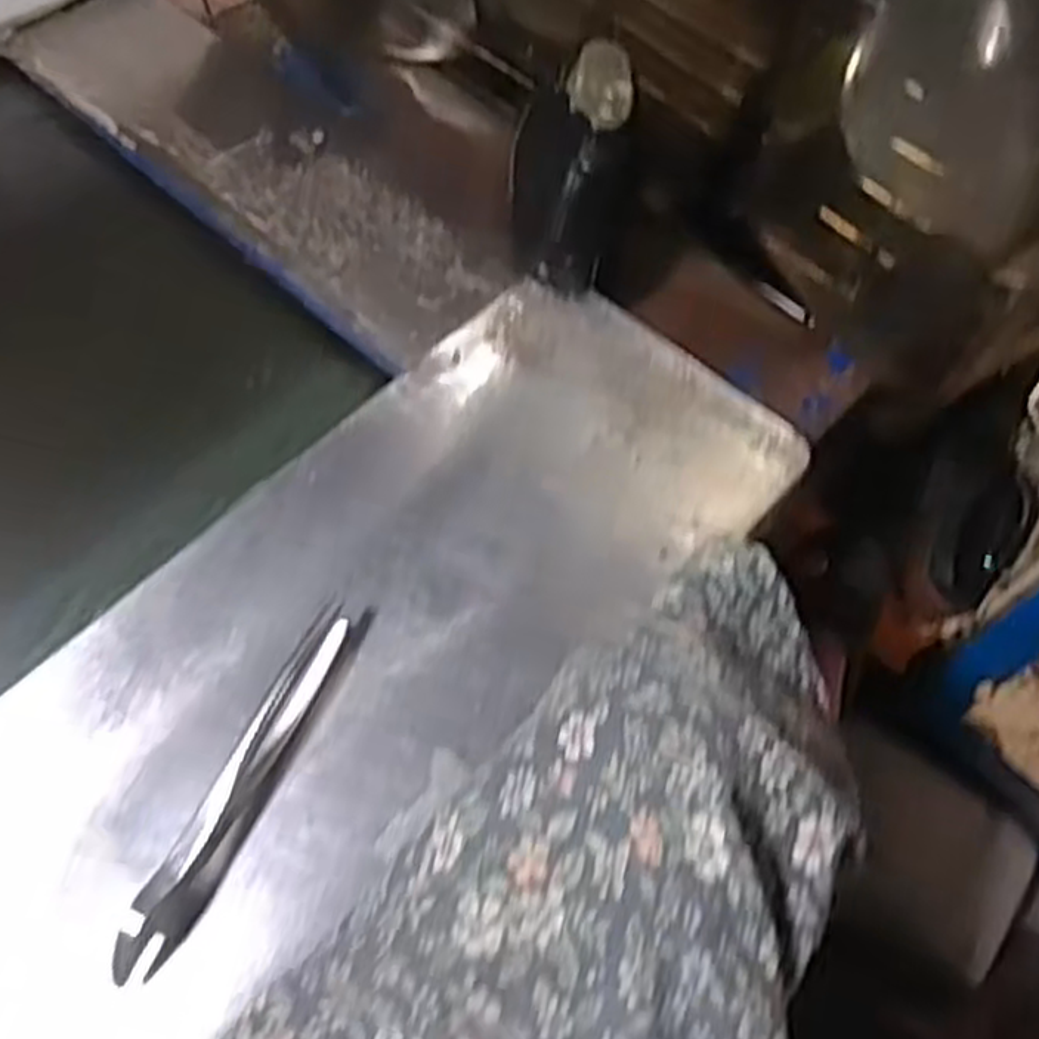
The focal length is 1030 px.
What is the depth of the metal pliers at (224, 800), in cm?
50.9
